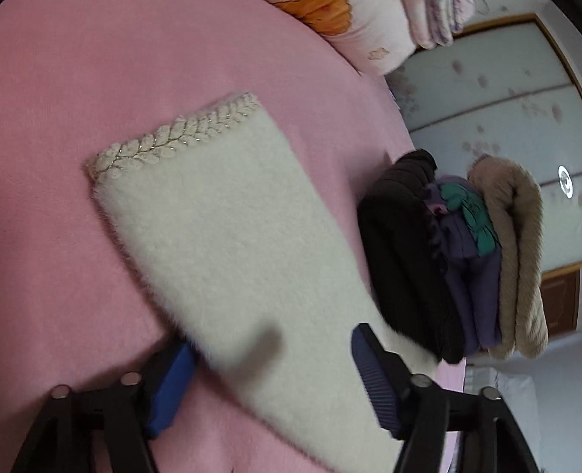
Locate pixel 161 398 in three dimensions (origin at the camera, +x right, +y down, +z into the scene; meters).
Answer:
(-0.042, 0.052, 0.067)

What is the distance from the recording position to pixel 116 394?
0.195 ft

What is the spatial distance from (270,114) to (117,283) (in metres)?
0.162

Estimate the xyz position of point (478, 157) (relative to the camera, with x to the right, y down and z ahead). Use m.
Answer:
(1.432, -0.633, 1.589)

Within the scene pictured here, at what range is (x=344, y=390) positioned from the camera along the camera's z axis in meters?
0.155

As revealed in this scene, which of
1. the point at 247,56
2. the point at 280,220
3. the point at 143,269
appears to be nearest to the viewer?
the point at 143,269

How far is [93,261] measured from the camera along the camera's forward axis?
0.071m

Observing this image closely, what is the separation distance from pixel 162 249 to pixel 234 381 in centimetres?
6.2

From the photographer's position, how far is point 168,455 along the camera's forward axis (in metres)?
0.066

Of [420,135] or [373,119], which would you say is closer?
[373,119]

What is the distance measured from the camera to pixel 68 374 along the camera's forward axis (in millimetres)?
57

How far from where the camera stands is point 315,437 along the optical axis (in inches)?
4.91

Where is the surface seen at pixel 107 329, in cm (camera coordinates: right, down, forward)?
(-6.2, 3.0, 6.9)

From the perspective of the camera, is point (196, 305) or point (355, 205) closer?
point (196, 305)

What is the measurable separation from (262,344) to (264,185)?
85 millimetres

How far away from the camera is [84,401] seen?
0.175 ft

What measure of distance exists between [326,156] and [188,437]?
0.795 feet

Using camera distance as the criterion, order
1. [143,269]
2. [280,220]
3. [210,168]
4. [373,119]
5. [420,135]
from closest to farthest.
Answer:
[143,269] → [210,168] → [280,220] → [373,119] → [420,135]

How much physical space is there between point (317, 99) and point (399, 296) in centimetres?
23.9

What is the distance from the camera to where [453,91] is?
1569 mm

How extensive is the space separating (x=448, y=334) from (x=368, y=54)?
718 millimetres

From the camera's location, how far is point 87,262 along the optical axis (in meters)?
0.069

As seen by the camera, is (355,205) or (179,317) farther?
(355,205)
